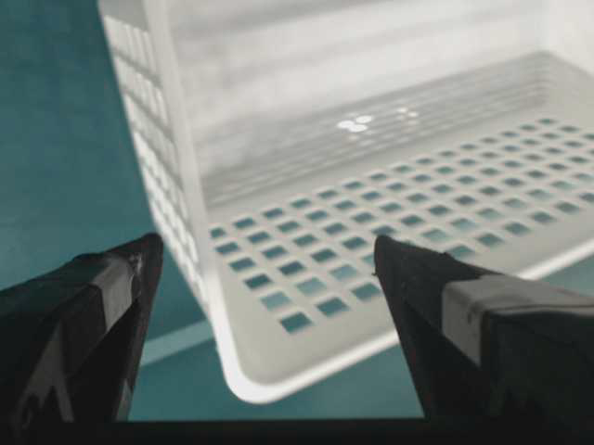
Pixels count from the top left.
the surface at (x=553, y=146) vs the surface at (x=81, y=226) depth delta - 58 millimeters
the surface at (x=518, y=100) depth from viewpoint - 371 millimeters
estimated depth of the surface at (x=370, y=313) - 217 millimeters
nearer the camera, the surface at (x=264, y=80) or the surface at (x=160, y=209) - the surface at (x=160, y=209)
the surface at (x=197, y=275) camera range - 204 millimeters
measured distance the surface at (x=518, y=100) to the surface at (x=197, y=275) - 261 millimeters
